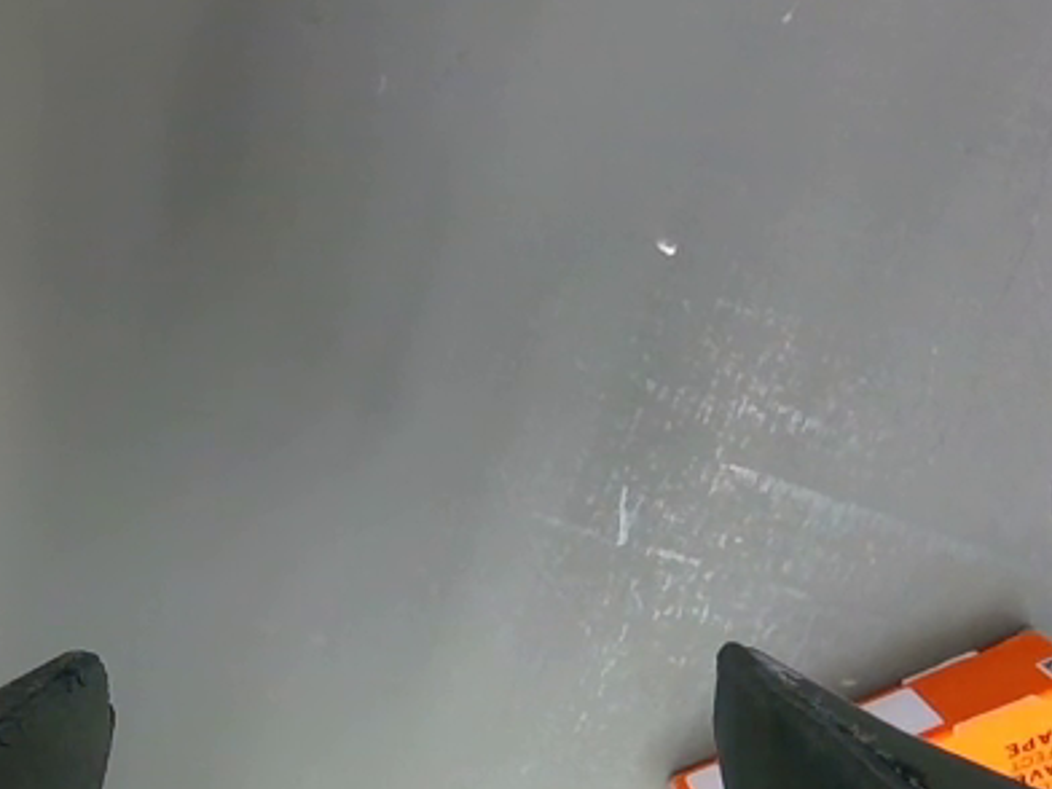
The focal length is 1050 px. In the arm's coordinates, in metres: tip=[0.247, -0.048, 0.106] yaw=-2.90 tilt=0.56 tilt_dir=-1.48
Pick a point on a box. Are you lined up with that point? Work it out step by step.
Box: at (1015, 707)
Spot straight below the gripper: (373, 498)
Offset right in the picture ~ 0.146 m
Offset up in the picture ~ -0.047 m
Picture right, in the arm's axes = (cos(yaw), sin(yaw)) = (cos(-2.90), sin(-2.90)) = (-0.971, -0.239)
Picture up, in the arm's axes = (-sin(yaw), cos(yaw)) = (0.239, -0.971)
Move = offset right * picture right + offset up * picture up = 0.146 * (-0.971, -0.239) + (-0.047) * (0.239, -0.971) = (-0.153, 0.011) m
Goal = tip + move = (0.247, -0.048) + (-0.153, 0.011) = (0.094, -0.037) m
Length of the move = sqrt((-0.153)**2 + 0.011**2) = 0.153 m
Lined up (within 0.02 m)? 0.153 >= 0.02, so no
